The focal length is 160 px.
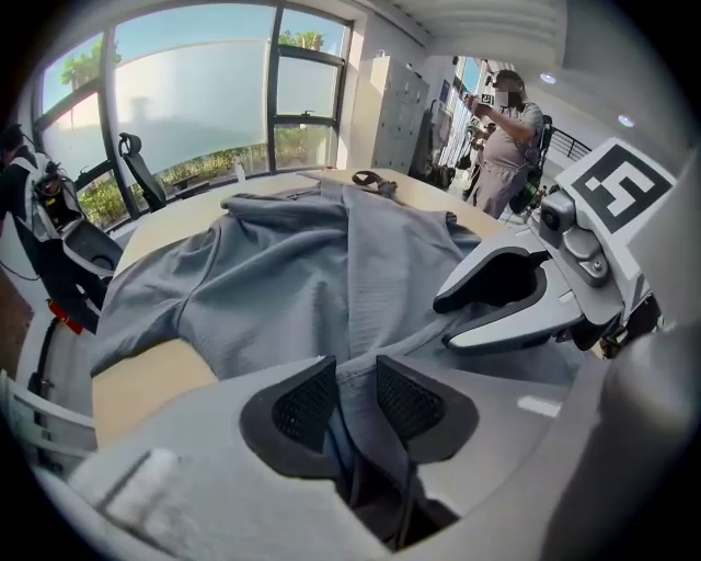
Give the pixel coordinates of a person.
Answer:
[506,137]

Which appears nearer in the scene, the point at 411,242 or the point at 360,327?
the point at 360,327

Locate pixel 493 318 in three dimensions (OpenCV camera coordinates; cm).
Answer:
(9.9, 3.0, 9.5)

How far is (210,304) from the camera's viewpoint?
0.123 metres

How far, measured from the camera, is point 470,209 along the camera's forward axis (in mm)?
492

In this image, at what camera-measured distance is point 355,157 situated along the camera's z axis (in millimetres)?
1789

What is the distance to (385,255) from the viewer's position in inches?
7.55

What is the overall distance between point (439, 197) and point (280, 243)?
22.28 inches

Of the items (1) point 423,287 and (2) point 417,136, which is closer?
(1) point 423,287

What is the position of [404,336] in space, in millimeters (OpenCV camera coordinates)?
(43, 50, 129)

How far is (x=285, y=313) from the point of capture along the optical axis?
134 mm

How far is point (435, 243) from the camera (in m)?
0.227

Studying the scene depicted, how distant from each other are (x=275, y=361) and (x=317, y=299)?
0.201 feet

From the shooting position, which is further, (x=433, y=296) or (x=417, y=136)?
(x=417, y=136)

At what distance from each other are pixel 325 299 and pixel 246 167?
88.06 inches

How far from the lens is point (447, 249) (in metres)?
0.218

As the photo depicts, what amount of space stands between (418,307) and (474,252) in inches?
3.03

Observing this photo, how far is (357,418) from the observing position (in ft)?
0.281
